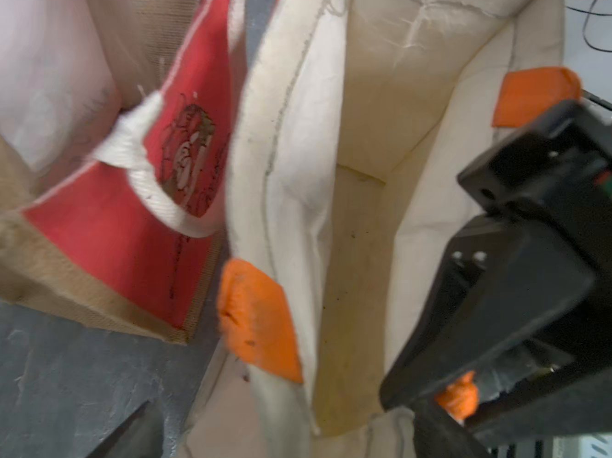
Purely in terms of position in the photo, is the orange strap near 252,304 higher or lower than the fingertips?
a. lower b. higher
b.

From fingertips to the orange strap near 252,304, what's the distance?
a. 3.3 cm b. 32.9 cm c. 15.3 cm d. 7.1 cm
a.

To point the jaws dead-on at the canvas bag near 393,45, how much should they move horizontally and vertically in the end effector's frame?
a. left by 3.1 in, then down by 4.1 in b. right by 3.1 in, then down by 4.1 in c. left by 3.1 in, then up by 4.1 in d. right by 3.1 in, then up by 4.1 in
d.

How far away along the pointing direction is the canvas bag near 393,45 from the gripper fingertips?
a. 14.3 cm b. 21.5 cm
b.

